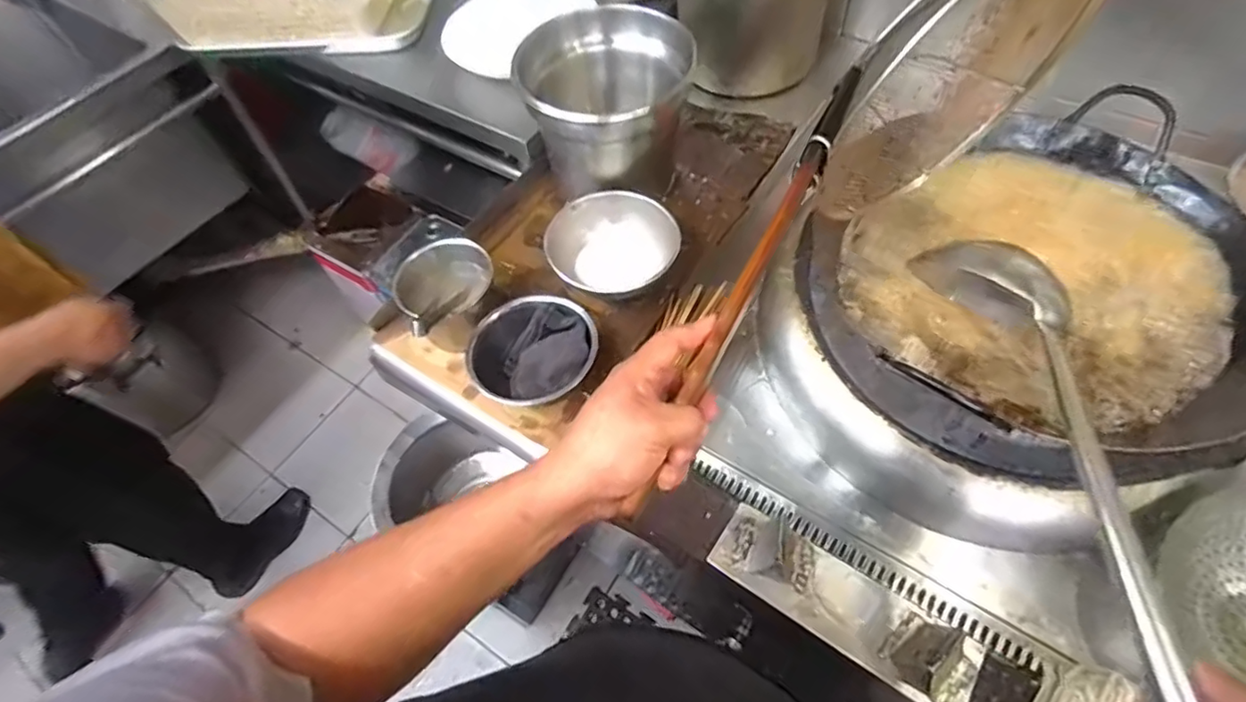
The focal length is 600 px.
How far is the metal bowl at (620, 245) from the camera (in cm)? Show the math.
Opposite edges: (542, 243), (682, 243)
Real span ≈ 18.5 cm
Span in pixels = 682 - 542 = 140 px
Distance = focal length · real span / span in pixels = 600 · 18.5 / 140 = 79.3 cm
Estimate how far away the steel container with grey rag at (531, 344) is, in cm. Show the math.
Opposite edges: (466, 351), (598, 351)
Real span ≈ 16.0 cm
Span in pixels = 598 - 466 = 132 px
Distance = focal length · real span / span in pixels = 600 · 16.0 / 132 = 72.7 cm
